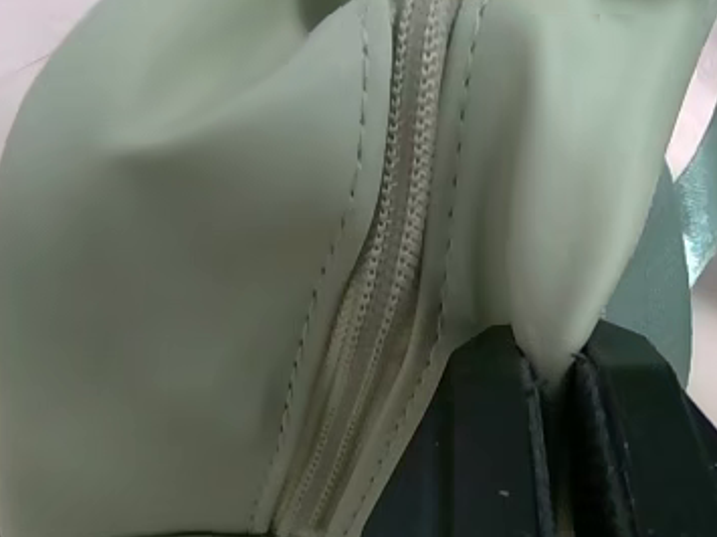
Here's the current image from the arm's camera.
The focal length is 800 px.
Can you tell how far point (x=499, y=479) is from the camera?
[A] 0.135 m
[B] 0.029 m
[C] 0.063 m
Answer: [C]
Work out how far point (x=120, y=330) is from the camera's viewpoint.
[A] 0.181 m
[B] 0.559 m
[C] 0.318 m
[D] 0.103 m
Answer: [D]
Does the camera see point (x=602, y=91) at a greater distance than point (x=617, y=433)?
[A] Yes
[B] No
Answer: [A]
Which is farther from the spot the photo was taken from, point (x=427, y=461) or point (x=481, y=235)?
[A] point (x=427, y=461)
[B] point (x=481, y=235)
Answer: [B]
What's the as-the-crow-flies distance from point (x=481, y=235) to point (x=552, y=225)?
Answer: 0.009 m.
Taking depth into account, what's the distance between point (x=617, y=433) and point (x=120, y=330)?
[A] 0.064 m
[B] 0.276 m
[C] 0.133 m
[D] 0.574 m
Answer: [A]
How far does point (x=602, y=91) sit from point (x=499, y=479)?
[A] 0.034 m
[B] 0.069 m
[C] 0.048 m
[D] 0.100 m
Answer: [C]
How far back from the lens is point (x=552, y=225)?
[A] 0.086 m
[B] 0.143 m
[C] 0.051 m
[D] 0.031 m
Answer: [A]
